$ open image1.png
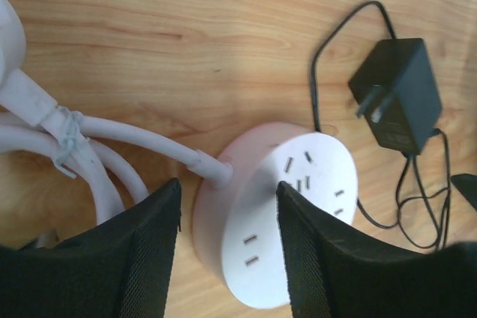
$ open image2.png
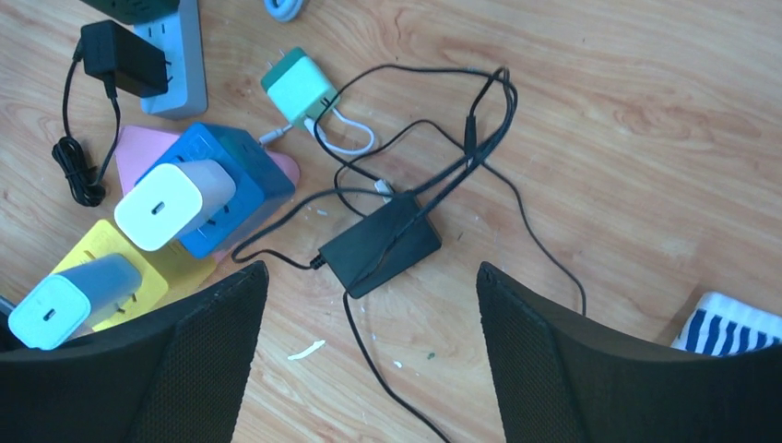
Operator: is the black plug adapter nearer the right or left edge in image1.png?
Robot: right
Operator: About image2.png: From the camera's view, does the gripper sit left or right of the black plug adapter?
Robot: right
